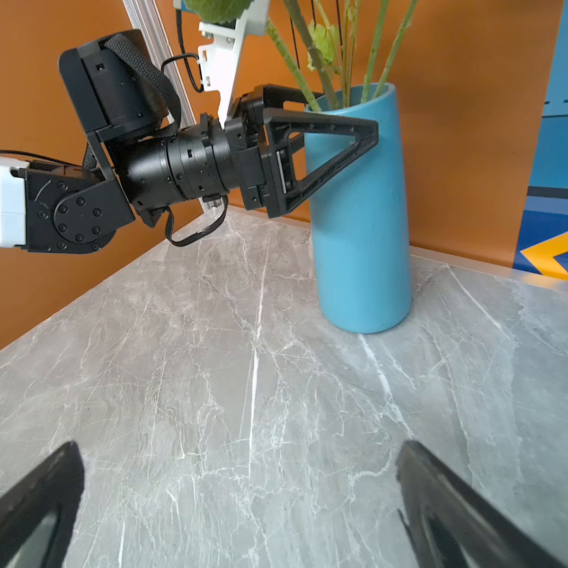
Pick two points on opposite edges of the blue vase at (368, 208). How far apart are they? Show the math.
Real size: about 8.4 cm
Edge pixels: (310, 213), (406, 206)
Size in pixels = sqrt((406 - 310)^2 + (213 - 206)^2) = 96 px
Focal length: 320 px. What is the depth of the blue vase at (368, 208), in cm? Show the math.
Depth = focal length * real size / size in pixels = 320 * 8.4 / 96 = 28.0 cm
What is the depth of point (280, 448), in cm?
28.2
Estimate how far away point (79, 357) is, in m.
0.476
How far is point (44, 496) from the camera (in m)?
0.077
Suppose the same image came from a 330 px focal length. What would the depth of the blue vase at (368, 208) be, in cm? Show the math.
Depth = focal length * real size / size in pixels = 330 * 8.4 / 96 = 28.9 cm
